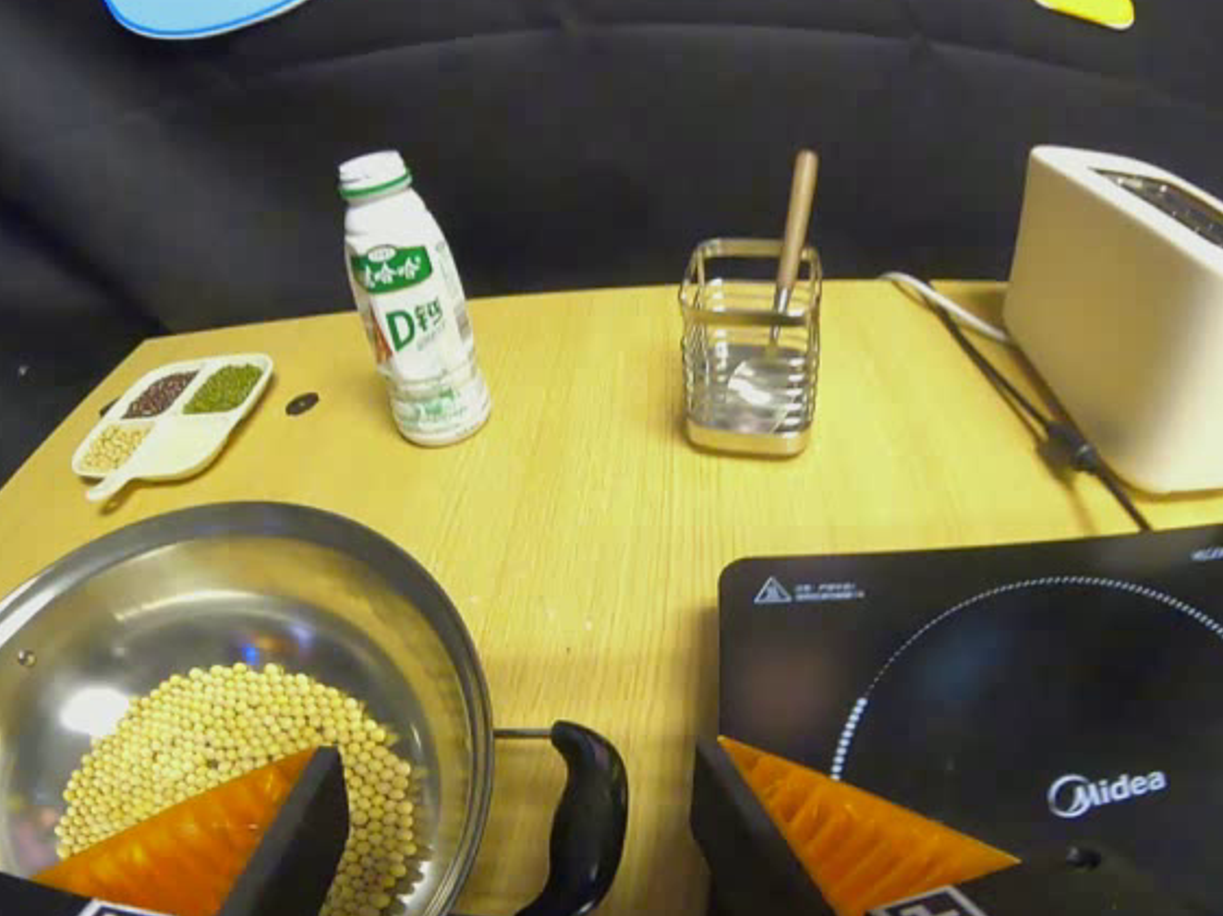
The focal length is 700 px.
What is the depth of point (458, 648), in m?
0.25
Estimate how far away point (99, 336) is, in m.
0.77
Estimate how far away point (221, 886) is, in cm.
8.5
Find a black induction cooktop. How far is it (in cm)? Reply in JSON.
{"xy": [1034, 722], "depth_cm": 19.6}
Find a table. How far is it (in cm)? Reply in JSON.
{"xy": [596, 528], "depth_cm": 39.6}
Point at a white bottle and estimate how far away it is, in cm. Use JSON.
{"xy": [415, 299], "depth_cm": 40.5}
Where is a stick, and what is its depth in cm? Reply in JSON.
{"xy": [796, 219], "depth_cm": 39.2}
